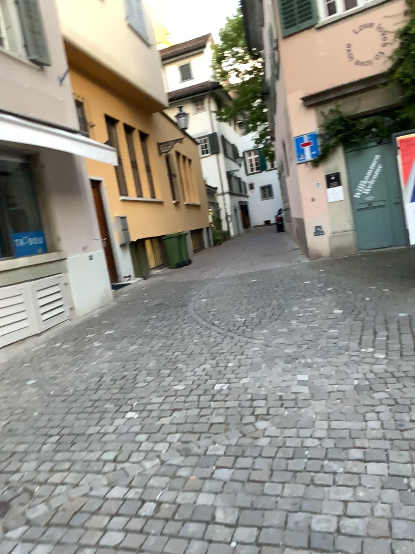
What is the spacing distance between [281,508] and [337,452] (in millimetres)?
554

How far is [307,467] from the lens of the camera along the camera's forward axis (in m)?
2.40

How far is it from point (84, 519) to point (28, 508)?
15.0 inches

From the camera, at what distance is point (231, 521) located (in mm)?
2057

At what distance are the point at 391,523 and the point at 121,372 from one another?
9.30 ft

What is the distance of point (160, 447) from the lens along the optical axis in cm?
280

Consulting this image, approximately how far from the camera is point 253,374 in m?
3.81

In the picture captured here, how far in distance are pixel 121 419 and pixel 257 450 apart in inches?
43.3

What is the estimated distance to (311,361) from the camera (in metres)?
3.94

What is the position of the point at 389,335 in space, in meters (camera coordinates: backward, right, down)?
(-4.28, 1.71, 0.60)

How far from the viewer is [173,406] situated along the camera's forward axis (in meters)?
3.36

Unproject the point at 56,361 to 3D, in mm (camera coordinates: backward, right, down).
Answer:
(-4824, -1584, 953)

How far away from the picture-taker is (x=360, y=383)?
11.0ft

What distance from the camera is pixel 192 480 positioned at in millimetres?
2412

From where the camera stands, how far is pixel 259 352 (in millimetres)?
4371

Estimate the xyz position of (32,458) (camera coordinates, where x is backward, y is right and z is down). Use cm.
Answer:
(-287, -109, 118)
